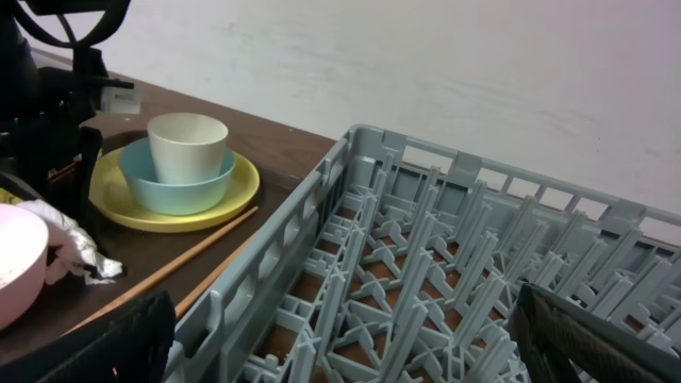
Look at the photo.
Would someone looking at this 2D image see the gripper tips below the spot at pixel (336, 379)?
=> No.
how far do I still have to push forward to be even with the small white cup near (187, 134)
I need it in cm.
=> It's 28.7 cm.
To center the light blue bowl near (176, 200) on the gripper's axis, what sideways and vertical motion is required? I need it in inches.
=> Shift 6.4 in to the left and 3.2 in down.
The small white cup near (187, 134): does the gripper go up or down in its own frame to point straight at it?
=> In the gripper's own frame, the vertical direction toward the small white cup near (187, 134) is down.
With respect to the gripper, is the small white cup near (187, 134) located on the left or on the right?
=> Pretty sure it's left.
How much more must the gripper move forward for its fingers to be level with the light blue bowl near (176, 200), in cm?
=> Roughly 23.7 cm ahead of the tips.
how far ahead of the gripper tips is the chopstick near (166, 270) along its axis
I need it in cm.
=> 16.9 cm or so.
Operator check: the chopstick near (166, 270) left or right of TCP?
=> It's left for the chopstick near (166, 270).
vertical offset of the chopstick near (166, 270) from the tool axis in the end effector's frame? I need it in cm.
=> The gripper's vertical error to the chopstick near (166, 270), expressed in its own frame, is 11.6 cm down.
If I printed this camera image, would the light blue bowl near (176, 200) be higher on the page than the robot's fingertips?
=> Yes.
